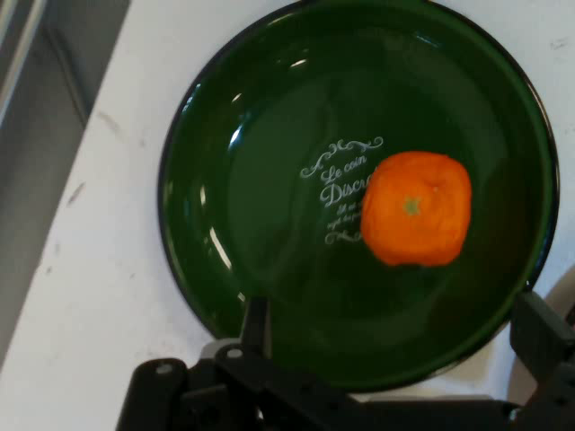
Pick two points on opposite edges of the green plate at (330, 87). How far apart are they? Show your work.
Actual size ≈ 22.3 cm
Edges: (175, 116), (546, 254)
Size in the image = √((546 - 175)² + (254 - 116)²) = 396 px
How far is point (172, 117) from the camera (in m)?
0.371
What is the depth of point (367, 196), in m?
0.297
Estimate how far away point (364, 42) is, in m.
0.335
